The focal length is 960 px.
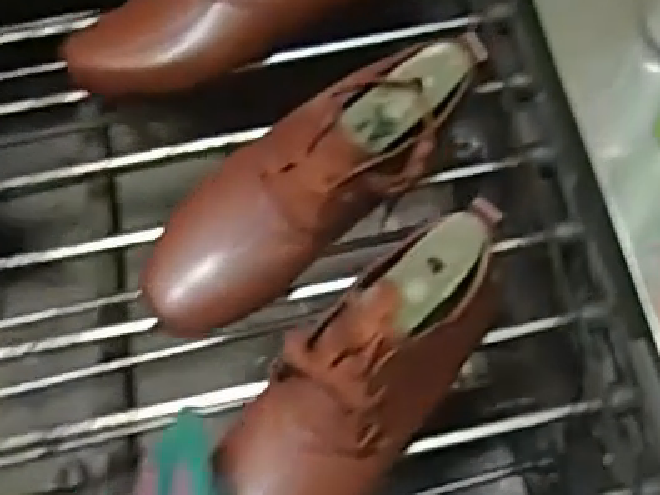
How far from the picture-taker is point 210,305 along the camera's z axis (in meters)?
0.673

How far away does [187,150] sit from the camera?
751 millimetres

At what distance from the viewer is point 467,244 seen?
0.615 m

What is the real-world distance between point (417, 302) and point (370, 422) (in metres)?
0.078

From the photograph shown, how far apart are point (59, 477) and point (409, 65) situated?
81.7cm

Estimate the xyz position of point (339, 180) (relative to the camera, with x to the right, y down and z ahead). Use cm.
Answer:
(0.6, -4.3, 62.2)

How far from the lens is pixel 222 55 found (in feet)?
2.446

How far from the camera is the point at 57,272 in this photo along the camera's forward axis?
4.435 feet

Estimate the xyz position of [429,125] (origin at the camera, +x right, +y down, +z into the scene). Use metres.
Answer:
(0.066, -0.081, 0.637)

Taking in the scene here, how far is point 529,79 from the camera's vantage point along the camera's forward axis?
2.474ft

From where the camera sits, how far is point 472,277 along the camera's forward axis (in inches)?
24.10

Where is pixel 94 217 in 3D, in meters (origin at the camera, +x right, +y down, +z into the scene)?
(-0.322, -0.041, 1.330)

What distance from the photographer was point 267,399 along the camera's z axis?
0.625m

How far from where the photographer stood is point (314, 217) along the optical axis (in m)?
0.633
